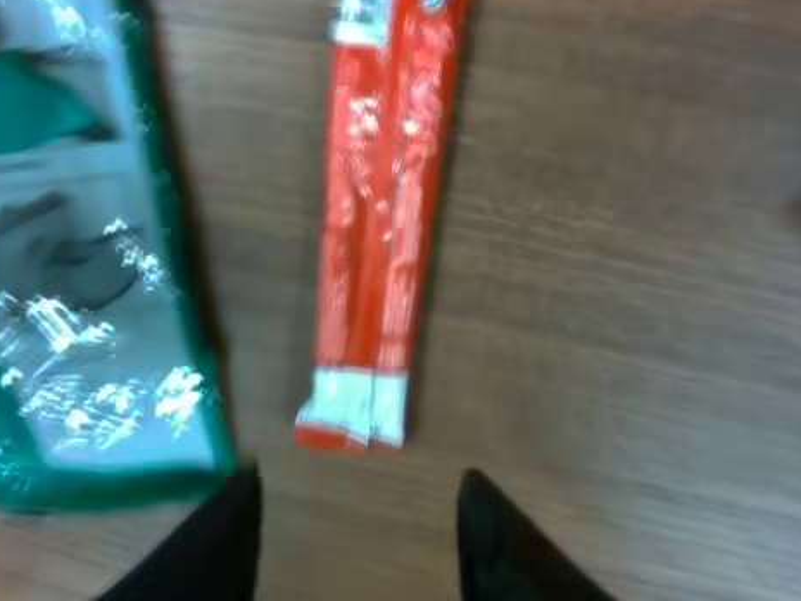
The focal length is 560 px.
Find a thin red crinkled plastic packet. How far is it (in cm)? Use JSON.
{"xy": [401, 21], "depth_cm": 12.5}
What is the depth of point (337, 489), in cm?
18.6
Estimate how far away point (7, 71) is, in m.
0.14
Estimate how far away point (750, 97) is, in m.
0.13
